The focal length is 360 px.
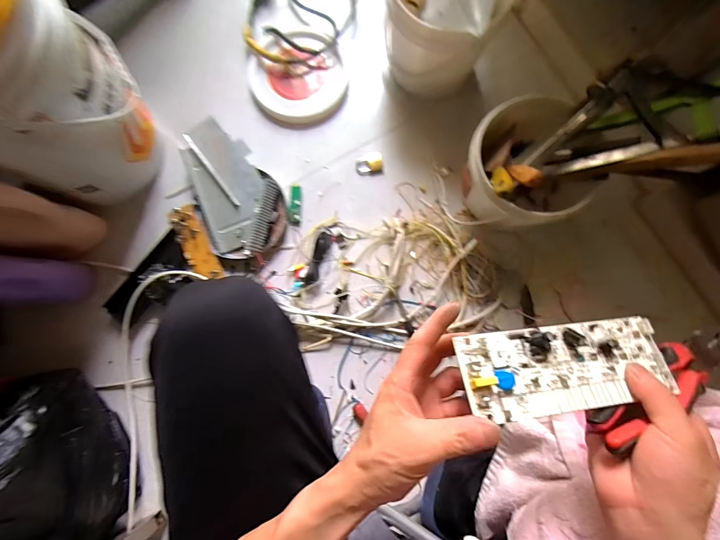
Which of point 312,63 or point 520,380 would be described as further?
point 312,63

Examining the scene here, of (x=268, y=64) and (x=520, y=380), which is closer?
(x=520, y=380)

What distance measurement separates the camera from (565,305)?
736 millimetres

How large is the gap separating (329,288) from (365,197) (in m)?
0.213

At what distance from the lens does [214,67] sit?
823 millimetres

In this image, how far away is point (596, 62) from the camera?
2.405 ft

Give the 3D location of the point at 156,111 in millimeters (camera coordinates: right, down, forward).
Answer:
(-442, -346, 775)

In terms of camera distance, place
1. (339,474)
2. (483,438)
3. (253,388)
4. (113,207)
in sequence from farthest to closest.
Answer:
(113,207), (253,388), (339,474), (483,438)

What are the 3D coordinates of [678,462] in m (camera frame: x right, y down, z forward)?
(0.227, 0.136, 0.253)

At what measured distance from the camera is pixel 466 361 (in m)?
0.290

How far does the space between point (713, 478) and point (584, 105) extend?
1.987 ft

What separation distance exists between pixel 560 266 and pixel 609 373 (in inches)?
19.91

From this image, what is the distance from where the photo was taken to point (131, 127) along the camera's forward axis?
67.5 centimetres

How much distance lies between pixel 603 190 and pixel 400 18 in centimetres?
54.4

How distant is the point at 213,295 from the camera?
13.31 inches

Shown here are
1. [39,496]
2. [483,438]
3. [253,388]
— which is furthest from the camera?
[39,496]

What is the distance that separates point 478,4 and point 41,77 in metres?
0.670

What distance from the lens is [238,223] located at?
0.759 meters

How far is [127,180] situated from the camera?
0.768 meters

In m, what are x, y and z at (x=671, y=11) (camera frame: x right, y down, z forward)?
(0.563, -0.467, 0.644)

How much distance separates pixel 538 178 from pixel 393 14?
1.302 feet

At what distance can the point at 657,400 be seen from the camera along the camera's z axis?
0.916 feet
